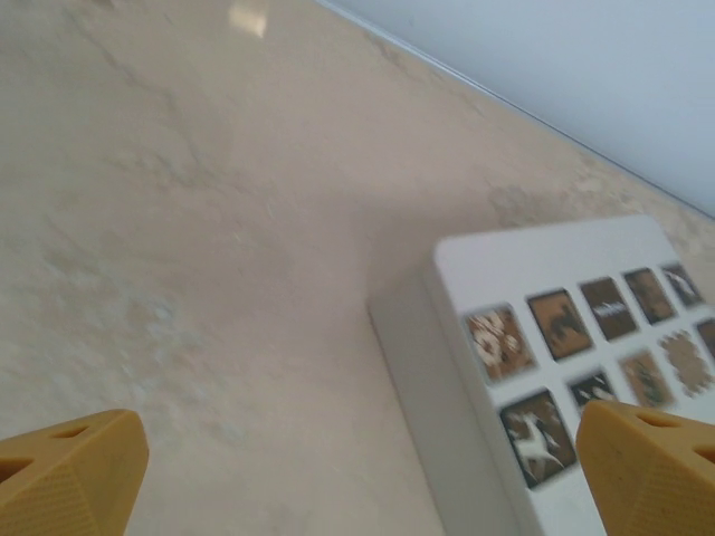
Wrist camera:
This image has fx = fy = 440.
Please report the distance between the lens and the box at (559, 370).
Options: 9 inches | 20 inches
9 inches

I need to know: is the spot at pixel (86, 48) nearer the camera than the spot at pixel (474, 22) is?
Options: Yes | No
Yes

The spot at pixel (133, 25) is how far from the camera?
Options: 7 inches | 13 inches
13 inches

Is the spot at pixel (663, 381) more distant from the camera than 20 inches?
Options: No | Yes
No

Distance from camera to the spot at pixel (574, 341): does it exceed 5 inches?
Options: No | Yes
Yes

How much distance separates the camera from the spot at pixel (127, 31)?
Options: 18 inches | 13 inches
13 inches

